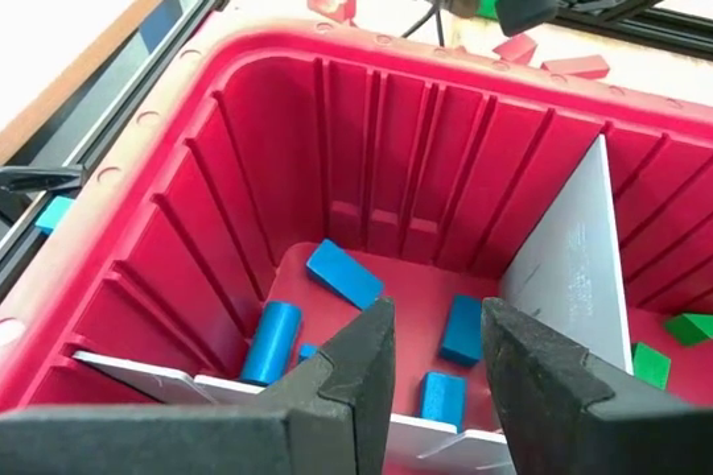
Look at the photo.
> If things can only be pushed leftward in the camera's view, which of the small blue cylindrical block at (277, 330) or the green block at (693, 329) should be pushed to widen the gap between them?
the small blue cylindrical block
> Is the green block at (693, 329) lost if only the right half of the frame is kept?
no
